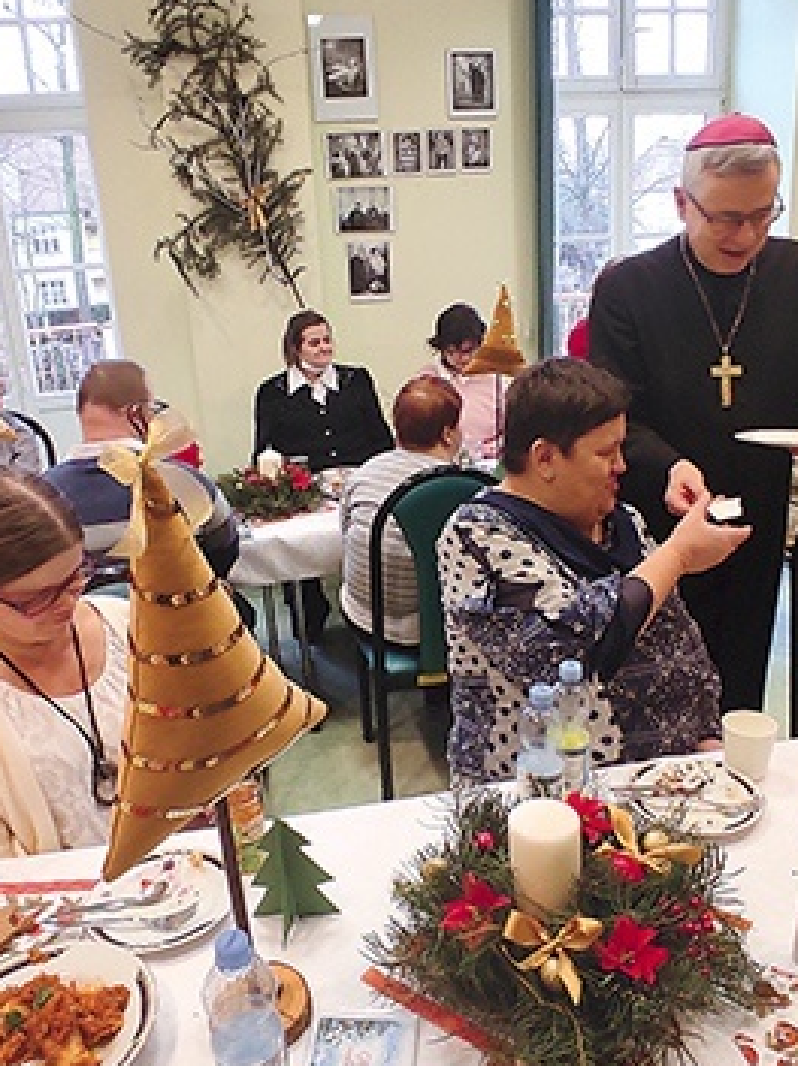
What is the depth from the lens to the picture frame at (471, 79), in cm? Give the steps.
Edges: (471, 48), (471, 119)
Actual span across the line of sight ≈ 35.8 cm
Span in pixels = 119 - 48 = 71 px
Focal length ≈ 870 px
Depth = focal length * actual span / span in pixels = 870 * 35.8 / 71 = 438.7 cm
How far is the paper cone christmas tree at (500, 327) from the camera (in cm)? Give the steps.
Edges: (504, 284), (465, 374)
Actual span across the line of sight ≈ 34.3 cm
Span in pixels = sqrt((504 - 465)^2 + (374 - 284)^2) = 98 px
Depth = focal length * actual span / span in pixels = 870 * 34.3 / 98 = 304.5 cm
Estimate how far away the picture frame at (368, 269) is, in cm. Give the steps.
Edges: (368, 238), (368, 301)
Actual span across the line of sight ≈ 33.1 cm
Span in pixels = 301 - 238 = 63 px
Depth = focal length * actual span / span in pixels = 870 * 33.1 / 63 = 457.1 cm
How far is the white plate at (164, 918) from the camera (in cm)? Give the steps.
Edges: (95, 934), (221, 867)
Actual span across the line of sight ≈ 17.8 cm
Span in pixels = sqrt((221 - 95)^2 + (934 - 867)^2) = 143 px
Depth = focal length * actual span / span in pixels = 870 * 17.8 / 143 = 108.3 cm
